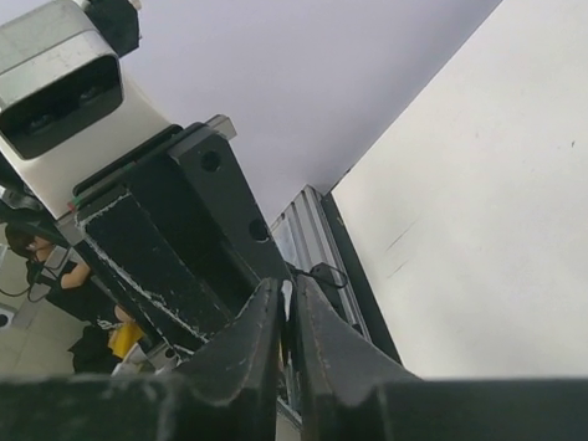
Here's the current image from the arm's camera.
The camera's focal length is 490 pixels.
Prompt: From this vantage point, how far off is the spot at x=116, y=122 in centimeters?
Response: 18.1 centimetres

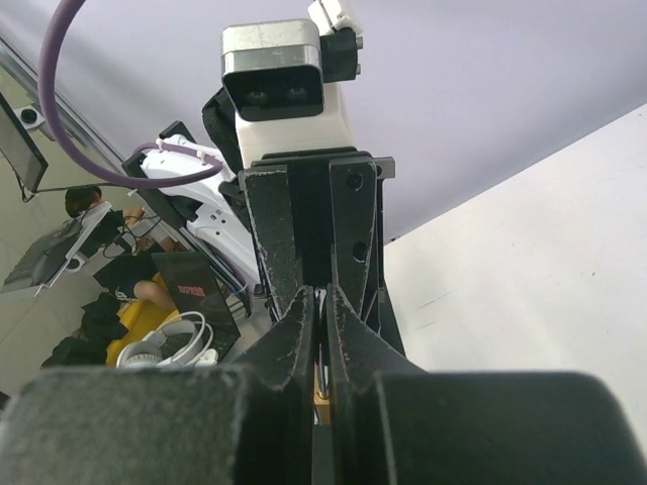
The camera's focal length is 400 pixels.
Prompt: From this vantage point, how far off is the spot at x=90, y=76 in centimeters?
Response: 67.4 centimetres

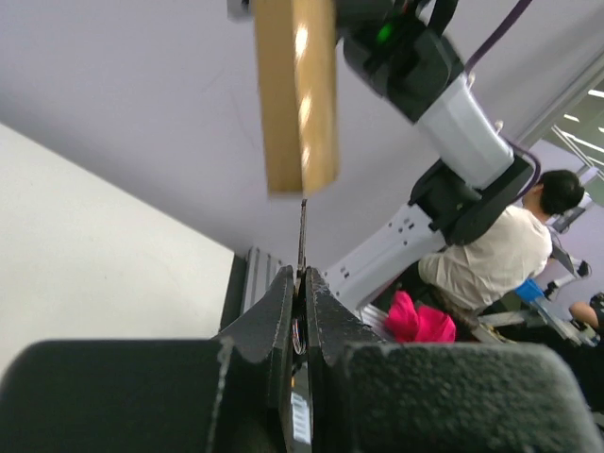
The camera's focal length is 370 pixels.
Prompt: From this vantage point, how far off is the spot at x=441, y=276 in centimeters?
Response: 195.6 centimetres

